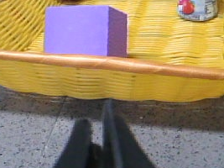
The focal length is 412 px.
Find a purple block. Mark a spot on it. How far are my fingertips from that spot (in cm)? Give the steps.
Where the fingertips would meet: at (103, 149), depth ≈ 11.7 cm
Purple block: at (83, 31), depth ≈ 34.7 cm
Forward = object depth - fingertip depth = 34.7 - 11.7 = 23.0 cm
Right of the fingertips ≈ -1.1 cm
Down from the fingertips ≈ -3.5 cm
Distance = √(forward² + right² + down²) = √(23.0² + (-1.1)² + (-3.5)²) = 23.3 cm
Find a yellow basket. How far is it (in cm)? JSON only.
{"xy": [112, 70], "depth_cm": 32.6}
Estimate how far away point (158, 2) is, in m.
0.545
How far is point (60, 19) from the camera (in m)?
0.355
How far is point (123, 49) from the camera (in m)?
0.380
